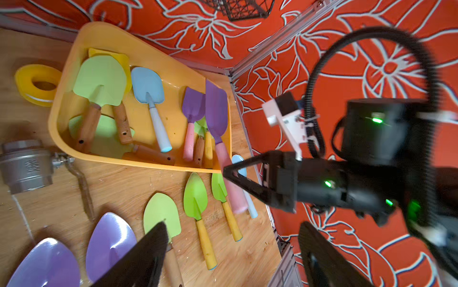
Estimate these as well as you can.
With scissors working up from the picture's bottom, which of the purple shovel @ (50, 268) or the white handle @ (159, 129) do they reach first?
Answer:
The purple shovel
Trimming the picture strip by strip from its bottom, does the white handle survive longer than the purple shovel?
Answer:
Yes
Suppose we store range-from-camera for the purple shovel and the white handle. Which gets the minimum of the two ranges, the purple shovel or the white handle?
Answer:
The purple shovel
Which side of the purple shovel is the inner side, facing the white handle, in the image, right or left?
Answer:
Right
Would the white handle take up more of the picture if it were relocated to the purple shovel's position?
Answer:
Yes
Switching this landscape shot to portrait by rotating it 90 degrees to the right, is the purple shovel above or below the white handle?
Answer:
Above
